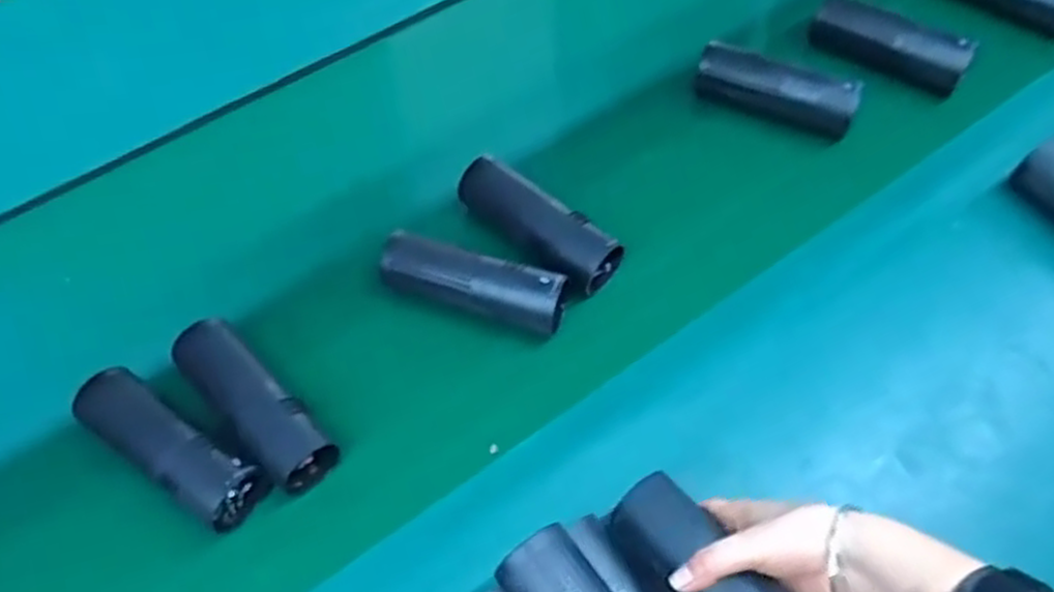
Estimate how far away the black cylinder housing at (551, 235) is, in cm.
70.6
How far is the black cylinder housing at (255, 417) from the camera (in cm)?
62.1
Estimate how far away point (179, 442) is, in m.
0.586
